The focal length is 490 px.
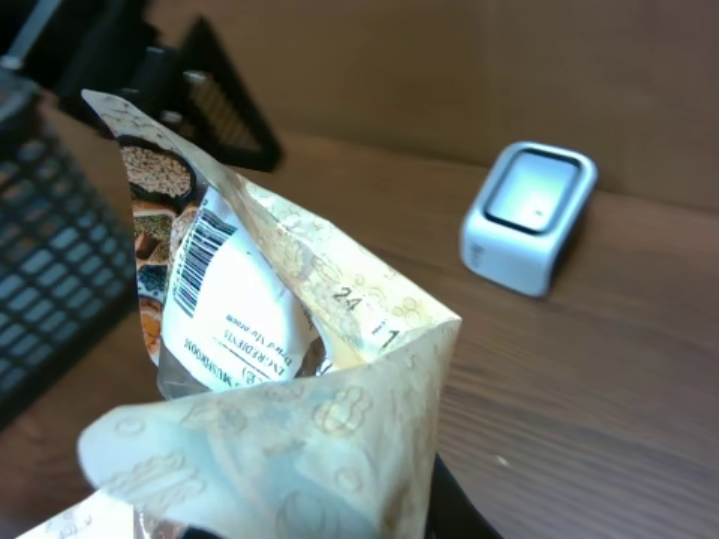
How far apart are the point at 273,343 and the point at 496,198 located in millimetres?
417

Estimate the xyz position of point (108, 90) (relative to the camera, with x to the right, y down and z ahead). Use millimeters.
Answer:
(-114, -81, 214)

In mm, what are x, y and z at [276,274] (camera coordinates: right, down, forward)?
(-18, 1, 102)

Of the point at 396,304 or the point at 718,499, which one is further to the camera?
the point at 718,499

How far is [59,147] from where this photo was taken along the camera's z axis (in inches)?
19.34

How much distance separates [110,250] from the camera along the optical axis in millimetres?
569

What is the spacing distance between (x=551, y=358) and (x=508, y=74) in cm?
29.5

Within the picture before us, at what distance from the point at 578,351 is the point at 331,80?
47.3 cm

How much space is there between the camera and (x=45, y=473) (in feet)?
1.619

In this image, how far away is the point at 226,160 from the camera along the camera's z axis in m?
0.247

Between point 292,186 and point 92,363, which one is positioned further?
point 292,186

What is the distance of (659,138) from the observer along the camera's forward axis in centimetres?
47.2

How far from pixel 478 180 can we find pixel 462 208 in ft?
0.171

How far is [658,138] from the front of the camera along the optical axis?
0.473 metres

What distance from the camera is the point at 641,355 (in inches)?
16.49

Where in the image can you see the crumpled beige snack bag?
[301,404]

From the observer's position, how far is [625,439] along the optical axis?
380mm

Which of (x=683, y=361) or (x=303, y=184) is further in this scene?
(x=303, y=184)
